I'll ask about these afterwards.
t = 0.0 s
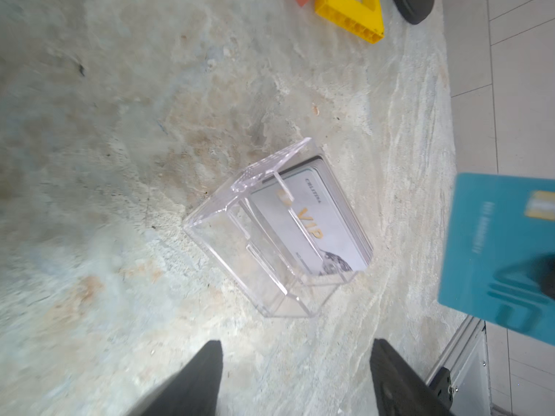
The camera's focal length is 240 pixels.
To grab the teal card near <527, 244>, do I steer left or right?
right
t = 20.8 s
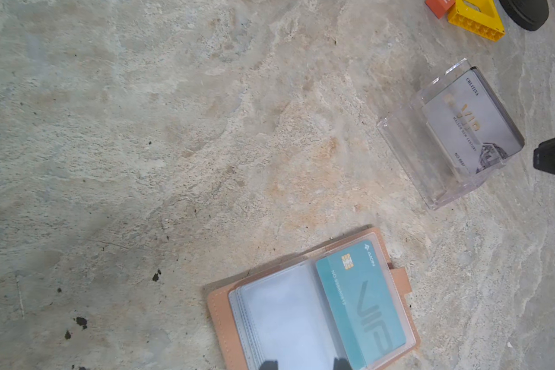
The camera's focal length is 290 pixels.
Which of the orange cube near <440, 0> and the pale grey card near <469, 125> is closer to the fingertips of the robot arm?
the pale grey card
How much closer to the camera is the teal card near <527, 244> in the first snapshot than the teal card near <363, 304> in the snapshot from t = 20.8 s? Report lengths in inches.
4.0 inches
